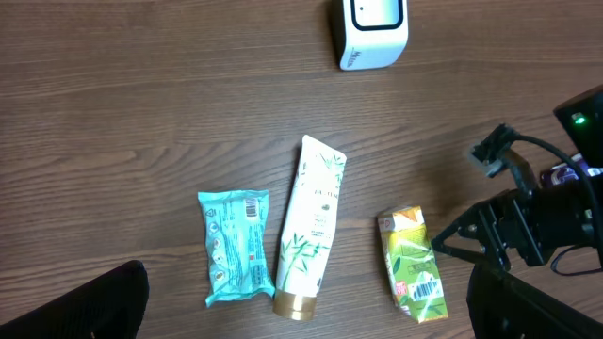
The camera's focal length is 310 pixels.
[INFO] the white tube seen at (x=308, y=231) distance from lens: 36.4 cm
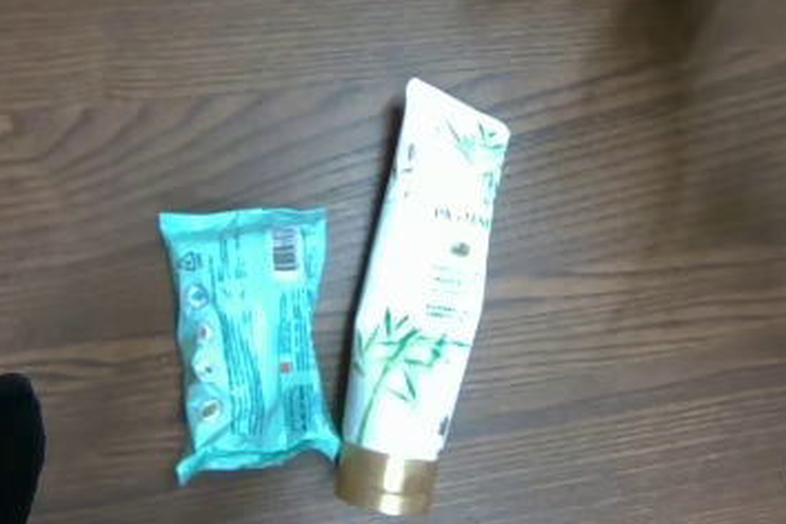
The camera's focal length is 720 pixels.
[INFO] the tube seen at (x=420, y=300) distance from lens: 36.1 cm
